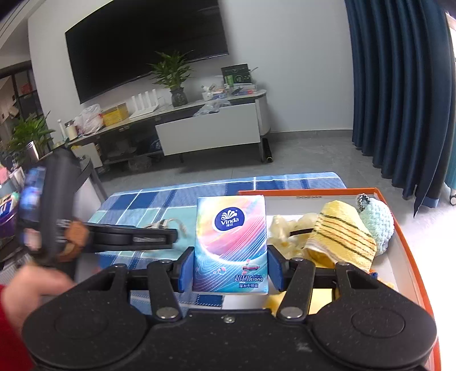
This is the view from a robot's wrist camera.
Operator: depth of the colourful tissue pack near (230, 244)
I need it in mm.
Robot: Approximately 130 mm.
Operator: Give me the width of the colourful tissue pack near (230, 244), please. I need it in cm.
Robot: Approximately 4.5 cm.
